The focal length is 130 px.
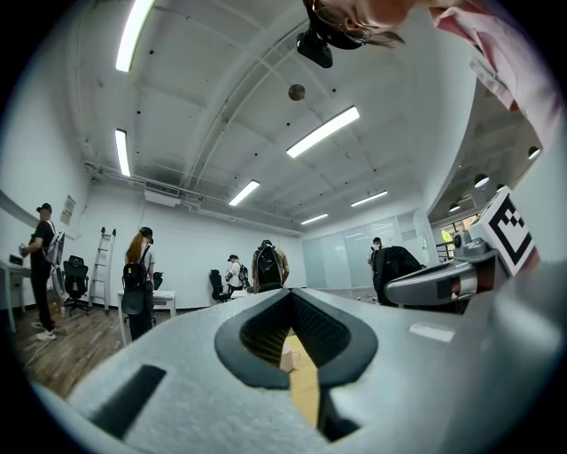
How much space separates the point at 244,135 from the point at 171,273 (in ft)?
11.957

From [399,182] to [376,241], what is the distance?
3.148 meters

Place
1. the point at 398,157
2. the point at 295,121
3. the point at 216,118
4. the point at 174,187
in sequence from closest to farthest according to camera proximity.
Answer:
the point at 216,118
the point at 295,121
the point at 174,187
the point at 398,157

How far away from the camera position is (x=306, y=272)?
18.487 ft

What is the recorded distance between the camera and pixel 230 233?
4.213 meters

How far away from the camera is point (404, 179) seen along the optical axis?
12.358 ft

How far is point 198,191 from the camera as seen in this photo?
3.606 meters

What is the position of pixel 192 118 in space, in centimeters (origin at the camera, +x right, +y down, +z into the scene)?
(-155.6, -178.2, 162.0)

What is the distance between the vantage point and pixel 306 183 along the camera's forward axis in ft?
13.467

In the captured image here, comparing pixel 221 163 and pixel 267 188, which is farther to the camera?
pixel 267 188

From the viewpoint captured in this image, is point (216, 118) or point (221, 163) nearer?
point (216, 118)

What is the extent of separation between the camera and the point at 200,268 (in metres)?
3.240

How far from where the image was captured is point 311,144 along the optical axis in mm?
1770

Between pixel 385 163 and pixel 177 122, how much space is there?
16.824ft

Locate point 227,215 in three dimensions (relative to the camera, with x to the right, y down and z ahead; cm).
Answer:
(-174.4, -28.3, 381.4)

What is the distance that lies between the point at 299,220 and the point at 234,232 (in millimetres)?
2881

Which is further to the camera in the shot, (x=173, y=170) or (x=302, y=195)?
(x=302, y=195)

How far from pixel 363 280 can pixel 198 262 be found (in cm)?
530.9

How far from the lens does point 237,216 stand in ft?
14.333

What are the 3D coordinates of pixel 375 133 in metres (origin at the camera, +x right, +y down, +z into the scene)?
(2.028, -2.063, 2.348)

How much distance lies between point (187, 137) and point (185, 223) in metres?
2.307

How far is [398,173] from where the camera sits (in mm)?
3602

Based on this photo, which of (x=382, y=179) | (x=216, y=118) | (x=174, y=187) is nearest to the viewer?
(x=216, y=118)
